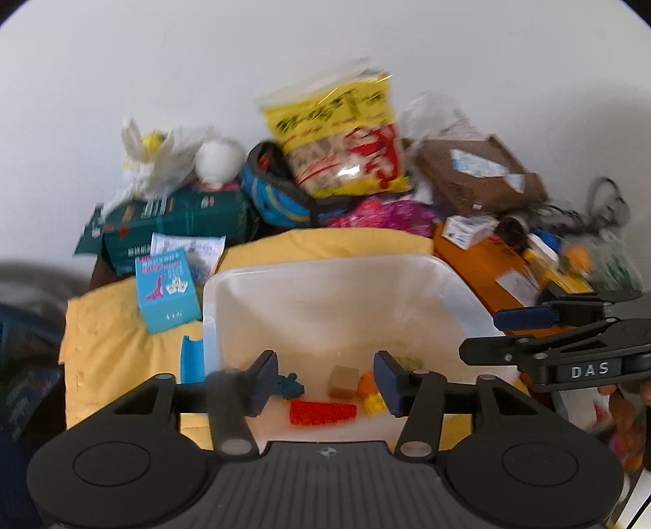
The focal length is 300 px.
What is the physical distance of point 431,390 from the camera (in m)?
0.09

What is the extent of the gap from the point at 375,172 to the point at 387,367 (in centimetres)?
46.0

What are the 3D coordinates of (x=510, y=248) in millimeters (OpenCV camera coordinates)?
(356, -80, 499)

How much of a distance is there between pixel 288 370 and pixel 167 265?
22.1 cm

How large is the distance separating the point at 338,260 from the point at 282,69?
0.44 meters

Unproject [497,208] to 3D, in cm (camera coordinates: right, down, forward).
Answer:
(31.5, -14.8, 47.5)

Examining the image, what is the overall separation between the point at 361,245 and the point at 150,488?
1.519 feet

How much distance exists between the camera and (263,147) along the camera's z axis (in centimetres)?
53.6

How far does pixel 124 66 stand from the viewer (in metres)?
0.35

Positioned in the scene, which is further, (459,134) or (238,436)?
(459,134)

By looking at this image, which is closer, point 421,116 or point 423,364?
point 423,364

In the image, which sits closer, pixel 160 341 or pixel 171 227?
pixel 160 341

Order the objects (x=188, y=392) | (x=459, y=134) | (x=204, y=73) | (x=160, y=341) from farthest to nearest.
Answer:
(x=459, y=134), (x=204, y=73), (x=160, y=341), (x=188, y=392)

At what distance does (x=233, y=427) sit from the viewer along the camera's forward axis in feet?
0.22

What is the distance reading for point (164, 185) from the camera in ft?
1.54

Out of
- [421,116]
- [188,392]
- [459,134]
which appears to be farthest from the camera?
[459,134]

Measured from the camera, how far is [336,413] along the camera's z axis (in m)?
0.32

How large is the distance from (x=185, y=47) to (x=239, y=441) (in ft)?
2.05

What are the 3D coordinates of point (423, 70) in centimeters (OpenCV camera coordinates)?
(21.7, -48.2, 51.1)

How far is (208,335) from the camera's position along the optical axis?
0.23 metres

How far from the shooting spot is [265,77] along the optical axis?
478 mm

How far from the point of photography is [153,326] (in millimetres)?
357

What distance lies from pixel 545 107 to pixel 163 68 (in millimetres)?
813
